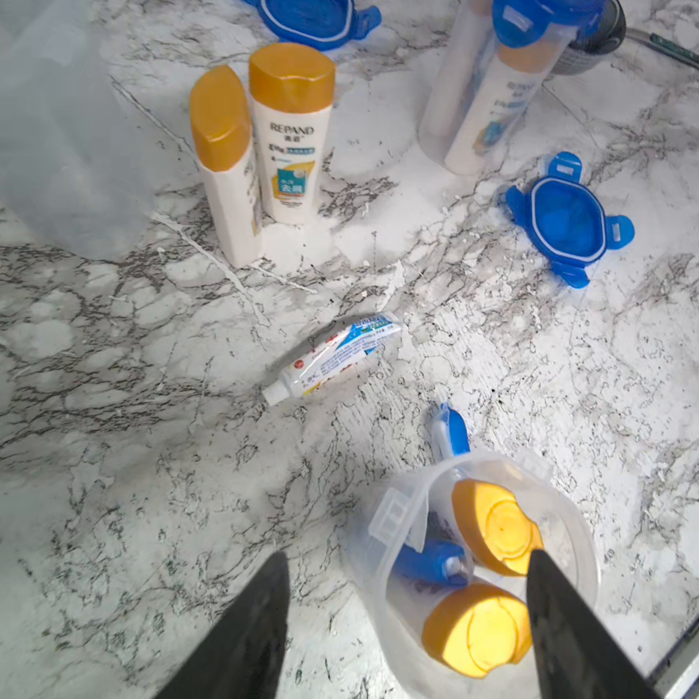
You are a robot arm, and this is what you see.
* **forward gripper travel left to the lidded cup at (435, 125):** 29.6 cm.
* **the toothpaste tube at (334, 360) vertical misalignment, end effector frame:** 4.6 cm down.
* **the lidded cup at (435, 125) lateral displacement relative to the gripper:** 2.8 cm right.
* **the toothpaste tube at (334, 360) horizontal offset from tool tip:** 4.2 cm left.
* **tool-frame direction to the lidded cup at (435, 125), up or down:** Up.
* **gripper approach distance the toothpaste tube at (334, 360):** 16.9 cm.
